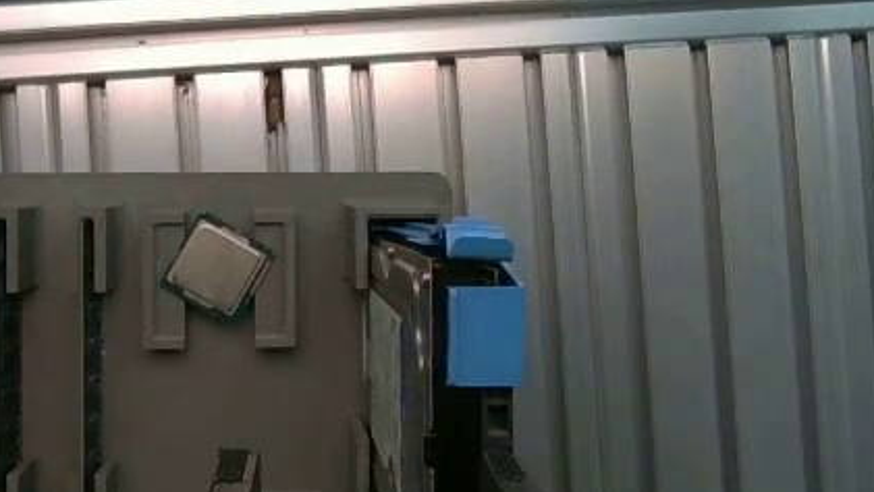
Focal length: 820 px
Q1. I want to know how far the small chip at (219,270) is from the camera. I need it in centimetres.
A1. 35 cm

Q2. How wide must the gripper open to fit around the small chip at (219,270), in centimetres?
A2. 4 cm

